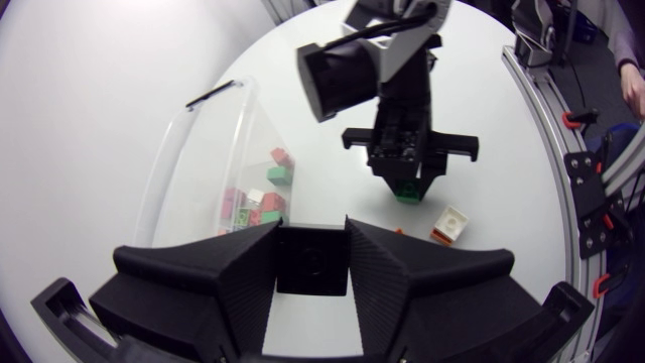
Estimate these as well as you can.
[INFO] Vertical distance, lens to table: 316 millimeters
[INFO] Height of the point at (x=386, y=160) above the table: 149 millimeters
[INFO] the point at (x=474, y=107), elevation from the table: 0 millimeters
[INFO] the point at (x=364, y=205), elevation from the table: 0 millimeters
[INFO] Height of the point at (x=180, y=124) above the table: 163 millimeters
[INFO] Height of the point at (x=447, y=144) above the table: 103 millimeters
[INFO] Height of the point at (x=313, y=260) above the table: 223 millimeters
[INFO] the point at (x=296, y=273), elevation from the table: 222 millimeters
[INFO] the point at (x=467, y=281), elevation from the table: 262 millimeters
